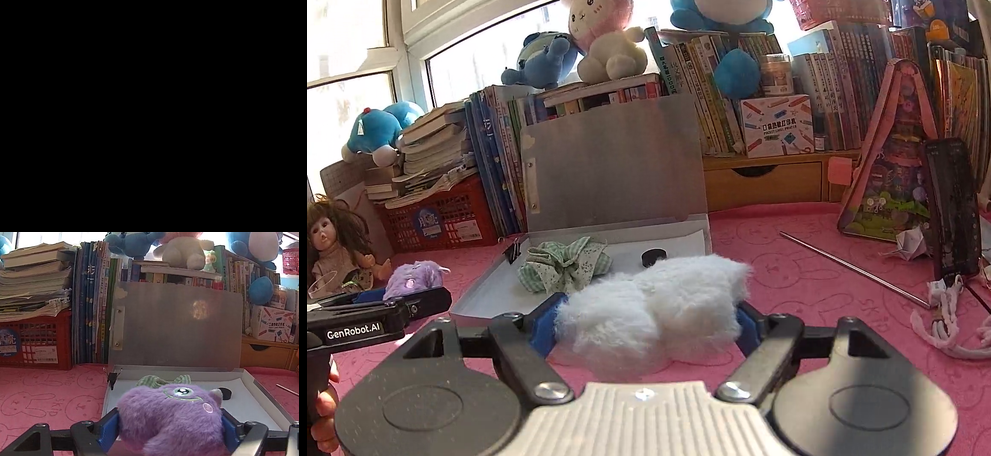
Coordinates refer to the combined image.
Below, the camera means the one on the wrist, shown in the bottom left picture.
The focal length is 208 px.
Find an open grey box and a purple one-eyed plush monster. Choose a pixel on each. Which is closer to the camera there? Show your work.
Open grey box: pixel (264, 392), depth ≈ 38.4 cm
Purple one-eyed plush monster: pixel (169, 414), depth ≈ 12.1 cm
Depths: 12.1 < 38.4
Answer: purple one-eyed plush monster
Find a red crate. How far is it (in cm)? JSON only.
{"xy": [15, 345], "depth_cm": 40.9}
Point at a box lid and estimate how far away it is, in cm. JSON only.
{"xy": [178, 323], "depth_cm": 47.8}
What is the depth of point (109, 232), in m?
0.47
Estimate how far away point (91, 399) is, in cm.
35.4
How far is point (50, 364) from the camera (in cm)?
44.2
